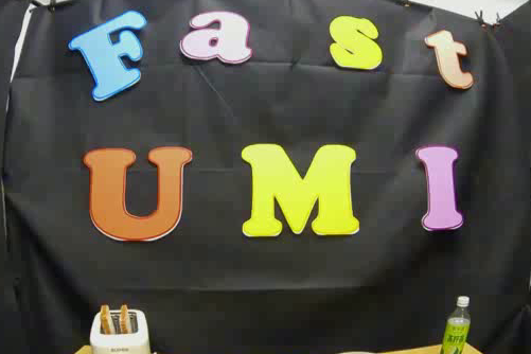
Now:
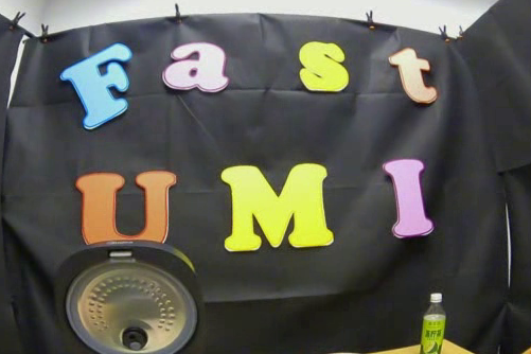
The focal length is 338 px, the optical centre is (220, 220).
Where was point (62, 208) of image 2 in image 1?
[68, 185]
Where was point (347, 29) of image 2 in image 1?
[381, 5]
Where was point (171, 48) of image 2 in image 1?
[189, 16]
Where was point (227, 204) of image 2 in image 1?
[246, 184]
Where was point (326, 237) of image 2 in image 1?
[352, 226]
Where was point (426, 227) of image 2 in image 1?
[456, 220]
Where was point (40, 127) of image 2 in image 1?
[46, 99]
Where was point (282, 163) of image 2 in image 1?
[308, 143]
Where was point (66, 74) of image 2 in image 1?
[74, 43]
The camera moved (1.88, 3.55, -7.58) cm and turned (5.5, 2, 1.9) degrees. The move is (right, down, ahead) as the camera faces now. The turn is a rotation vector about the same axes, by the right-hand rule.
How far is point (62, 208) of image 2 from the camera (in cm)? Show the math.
In image 1: (68, 185)
Lens distortion: too large to triangulate
Depth by eye ≈ 97.0 cm
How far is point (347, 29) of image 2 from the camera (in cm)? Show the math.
In image 1: (381, 5)
Lens distortion: too large to triangulate
Depth by eye ≈ 99.6 cm
